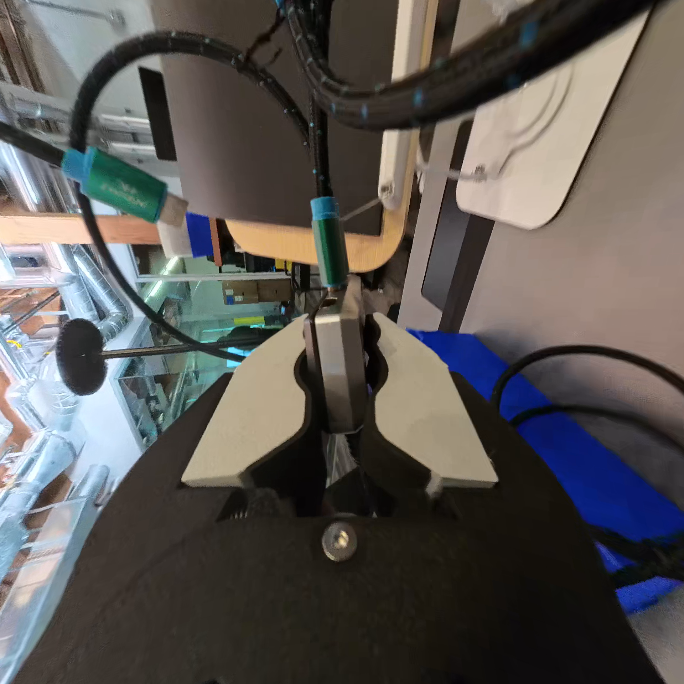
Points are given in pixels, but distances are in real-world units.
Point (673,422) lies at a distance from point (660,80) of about 25 cm.
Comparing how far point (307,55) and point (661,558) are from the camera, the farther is point (661,558).
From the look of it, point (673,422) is 22 cm from the camera.
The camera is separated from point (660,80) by 21 cm.
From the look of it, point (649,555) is 15 cm from the camera.
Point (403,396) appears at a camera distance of 8 cm.
